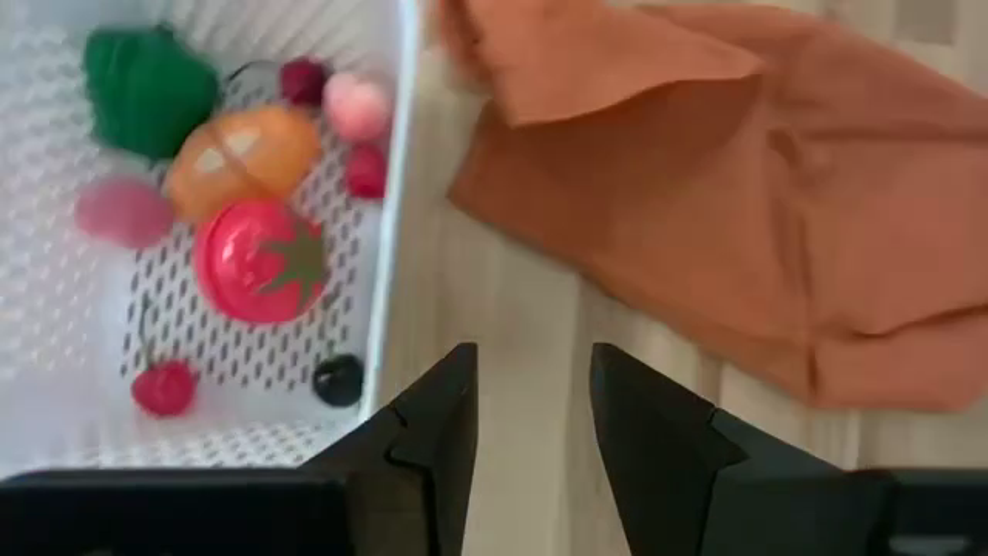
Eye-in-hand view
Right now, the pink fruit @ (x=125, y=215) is 20.6 centimetres from the gripper tips.
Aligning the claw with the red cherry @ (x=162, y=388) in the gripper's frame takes 16.2 centimetres left and 6.6 centimetres down.
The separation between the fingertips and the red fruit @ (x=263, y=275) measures 13.9 centimetres.
